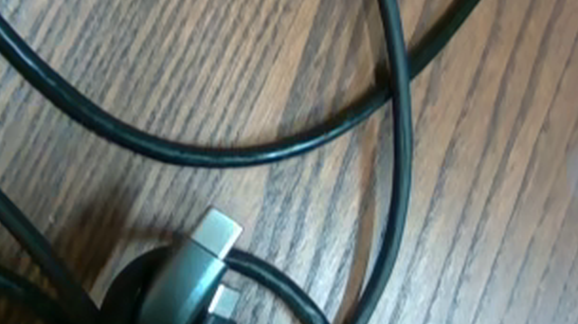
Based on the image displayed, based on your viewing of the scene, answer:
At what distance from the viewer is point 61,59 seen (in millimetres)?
125

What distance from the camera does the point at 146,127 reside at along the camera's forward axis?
5.21 inches

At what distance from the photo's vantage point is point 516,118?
0.174 m

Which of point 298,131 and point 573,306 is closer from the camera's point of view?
point 298,131

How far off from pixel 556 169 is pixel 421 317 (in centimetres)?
5.7

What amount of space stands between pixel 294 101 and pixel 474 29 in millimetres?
54

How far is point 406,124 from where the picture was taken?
0.148 metres

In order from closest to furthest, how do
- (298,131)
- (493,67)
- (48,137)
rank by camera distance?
(48,137) → (298,131) → (493,67)

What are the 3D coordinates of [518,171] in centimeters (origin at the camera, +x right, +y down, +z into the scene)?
(6.1, 0.3, 17.5)

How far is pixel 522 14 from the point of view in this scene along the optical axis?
174 mm

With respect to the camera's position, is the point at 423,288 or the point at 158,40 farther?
the point at 423,288

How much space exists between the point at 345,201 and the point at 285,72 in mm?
35

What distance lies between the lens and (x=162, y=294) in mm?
107

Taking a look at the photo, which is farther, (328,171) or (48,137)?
(328,171)

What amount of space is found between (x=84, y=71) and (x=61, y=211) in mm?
30

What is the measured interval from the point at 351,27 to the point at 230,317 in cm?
7.4

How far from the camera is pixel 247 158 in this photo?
138 millimetres

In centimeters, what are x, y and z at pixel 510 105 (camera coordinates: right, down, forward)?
(5.8, -1.5, 17.3)

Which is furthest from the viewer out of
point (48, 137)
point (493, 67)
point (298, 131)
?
point (493, 67)

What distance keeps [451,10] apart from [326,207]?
0.195ft

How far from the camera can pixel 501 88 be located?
0.172m

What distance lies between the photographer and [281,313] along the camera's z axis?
0.147m

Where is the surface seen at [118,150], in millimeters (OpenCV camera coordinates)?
(-37, -2, 130)
